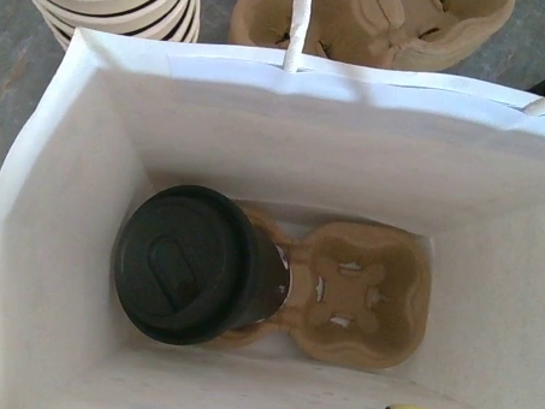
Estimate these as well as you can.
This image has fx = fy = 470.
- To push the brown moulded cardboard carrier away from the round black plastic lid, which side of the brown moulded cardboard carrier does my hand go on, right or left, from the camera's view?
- Left.
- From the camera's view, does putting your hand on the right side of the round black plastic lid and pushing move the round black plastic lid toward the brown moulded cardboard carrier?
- No.
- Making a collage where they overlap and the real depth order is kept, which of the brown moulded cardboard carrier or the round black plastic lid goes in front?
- The round black plastic lid.
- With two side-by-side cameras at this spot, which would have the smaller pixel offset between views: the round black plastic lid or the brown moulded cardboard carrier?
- The brown moulded cardboard carrier.
